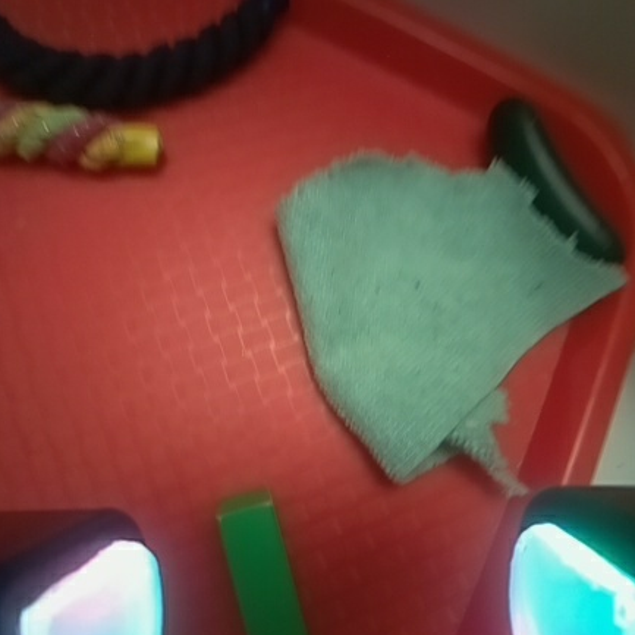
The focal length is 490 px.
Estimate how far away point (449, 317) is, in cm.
15.9
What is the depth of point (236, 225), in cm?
16.1
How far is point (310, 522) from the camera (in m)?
0.152
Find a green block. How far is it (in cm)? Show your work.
Location: (269, 600)
Edge pixels: (239, 609), (297, 594)
Size in the image = sqrt((297 - 239)**2 + (609 - 594)**2) = 60 px
Actual size ~ 1.5 cm
Depth = focal length * actual size / size in the image = 490 * 1.5 / 60 = 12.2 cm
